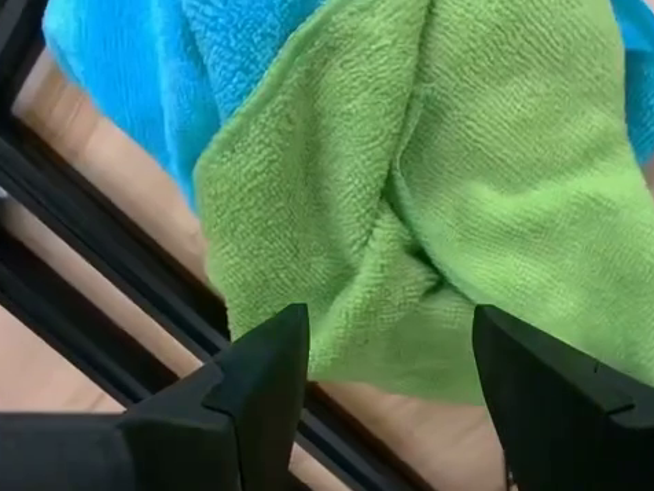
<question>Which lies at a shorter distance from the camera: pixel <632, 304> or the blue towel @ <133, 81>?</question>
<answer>pixel <632, 304></answer>
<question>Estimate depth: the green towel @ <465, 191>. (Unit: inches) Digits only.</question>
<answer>5.5</answer>
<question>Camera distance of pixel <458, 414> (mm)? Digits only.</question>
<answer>224</answer>
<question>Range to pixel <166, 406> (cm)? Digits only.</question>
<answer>6.0</answer>
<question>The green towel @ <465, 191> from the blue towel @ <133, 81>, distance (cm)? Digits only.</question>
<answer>12.4</answer>
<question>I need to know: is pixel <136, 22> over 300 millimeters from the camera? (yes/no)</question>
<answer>no</answer>
